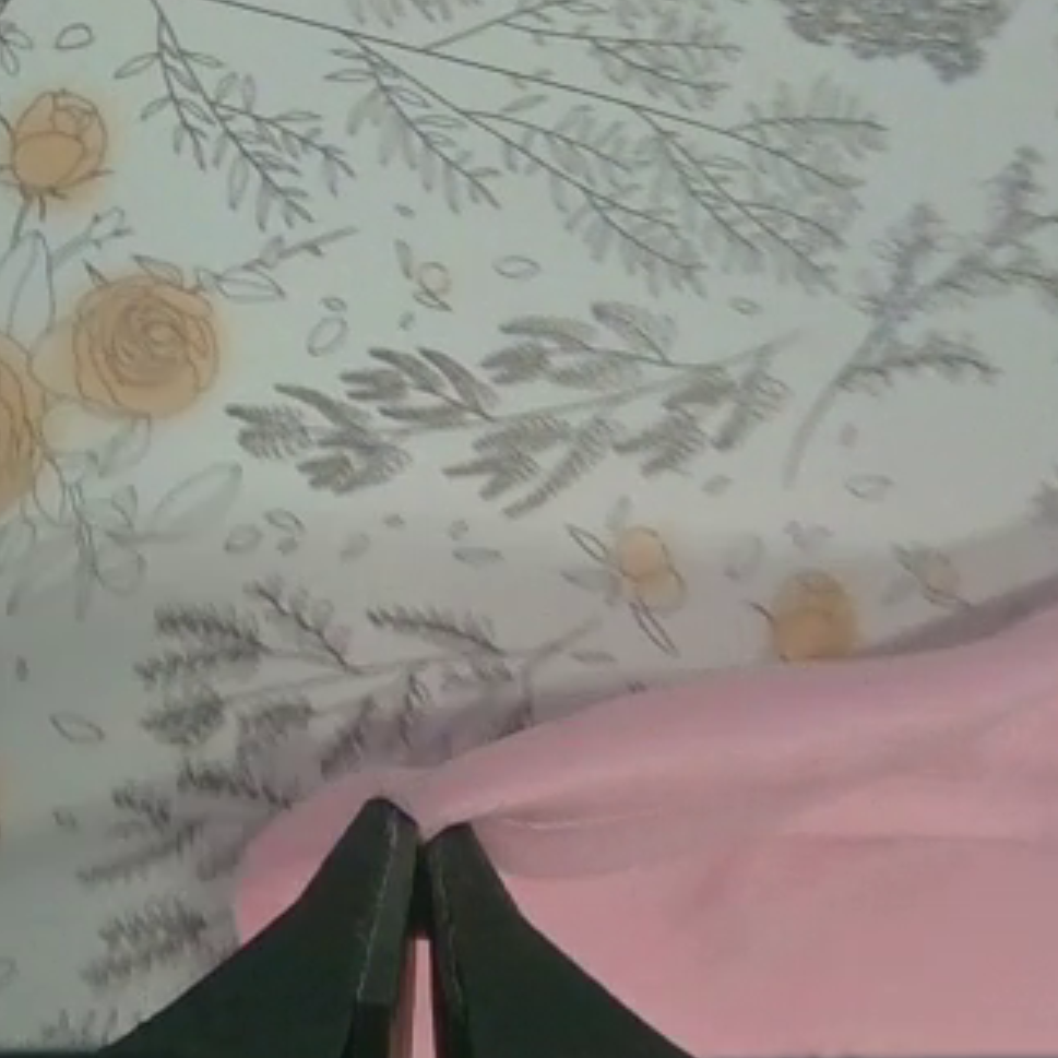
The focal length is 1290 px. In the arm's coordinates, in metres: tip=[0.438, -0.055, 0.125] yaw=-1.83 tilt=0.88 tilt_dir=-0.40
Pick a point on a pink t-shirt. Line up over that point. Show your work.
Pink t-shirt: at (1043, 866)
Going straight down, the gripper lands at: (332, 769)
Error right in the image ≈ 0.156 m
Error up in the image ≈ -0.023 m
Image right, in the arm's axes = (cos(yaw), sin(yaw)) = (cos(-1.83), sin(-1.83)) = (-0.256, -0.967)
Image up, in the arm's axes = (-sin(yaw), cos(yaw)) = (0.967, -0.256)
Move = error right × image right + error up × image up = 0.156 × (-0.256, -0.967) + (-0.023) × (0.967, -0.256) = (-0.062, -0.145) m
Goal = tip + move = (0.438, -0.055) + (-0.062, -0.145) = (0.376, -0.200) m
Length of the move = √((-0.062)² + (-0.145)²) = 0.158 m
Lined up already (within 0.02 m)? 0.158 ≥ 0.02, so no
